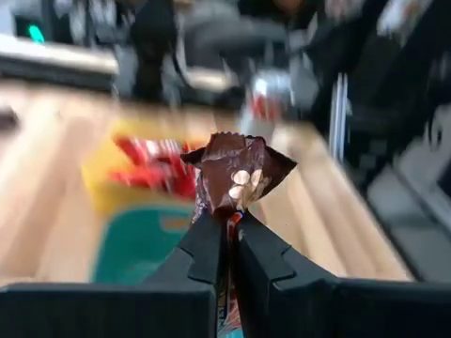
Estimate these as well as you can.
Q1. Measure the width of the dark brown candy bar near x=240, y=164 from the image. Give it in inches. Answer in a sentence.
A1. A grasp on the dark brown candy bar near x=240, y=164 requires a jaw opening of about 1.1 inches.

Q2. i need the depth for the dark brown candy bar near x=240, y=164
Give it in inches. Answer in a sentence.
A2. Judging by eye, the dark brown candy bar near x=240, y=164 is 3.8 inches from the camera.

